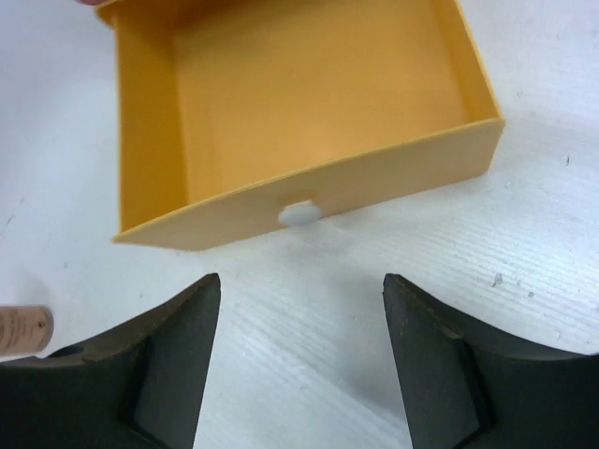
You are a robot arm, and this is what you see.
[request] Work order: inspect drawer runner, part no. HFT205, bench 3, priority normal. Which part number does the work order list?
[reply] HFT205
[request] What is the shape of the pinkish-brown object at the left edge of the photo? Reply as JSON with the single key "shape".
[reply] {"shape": "cylinder"}
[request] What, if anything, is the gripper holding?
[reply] The gripper isn't holding anything.
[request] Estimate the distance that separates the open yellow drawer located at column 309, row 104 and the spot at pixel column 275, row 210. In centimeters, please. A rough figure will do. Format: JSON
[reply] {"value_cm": 9}
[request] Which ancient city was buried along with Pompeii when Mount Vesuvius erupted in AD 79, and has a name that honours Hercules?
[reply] Herculaneum
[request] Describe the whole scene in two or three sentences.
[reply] An empty yellow, drawer-like box with a small white knob on its front sits on a pale surface with some marks on it. Two black gripper fingers reach in from the bottom of the photo. A pinkish-brown cylindrical object is partly visible at the left edge, and a bit of something reddish shows at the top left.
